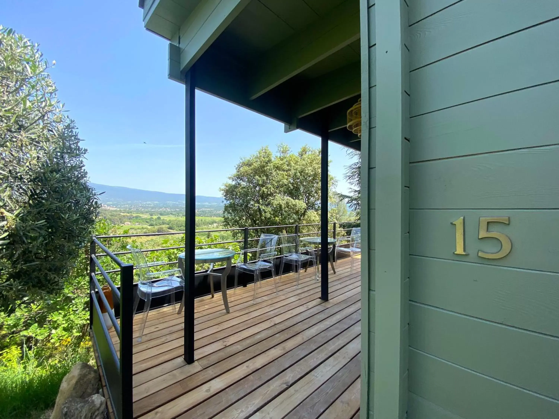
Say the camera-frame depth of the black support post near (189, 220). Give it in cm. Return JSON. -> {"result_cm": 262.8}
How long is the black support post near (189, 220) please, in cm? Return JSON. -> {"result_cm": 271.2}
